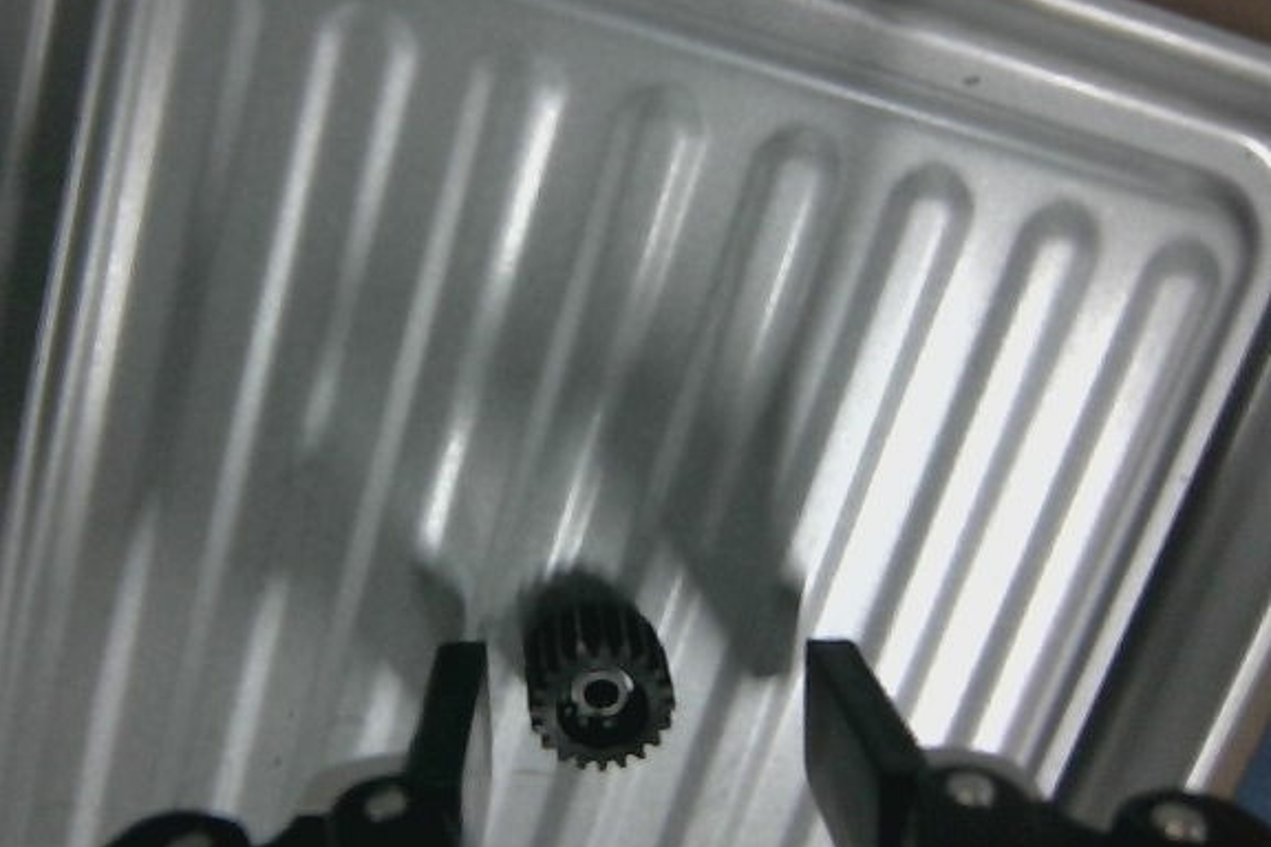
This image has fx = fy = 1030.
Question: How far away from the viewer does the gear sit (m)? Tell me briefly.
Answer: The gear is at a depth of 0.146m.

Question: How much jaw opening does the gear require (m)? Tell me briefly.
Answer: The breadth of the gear is about 0.020m.

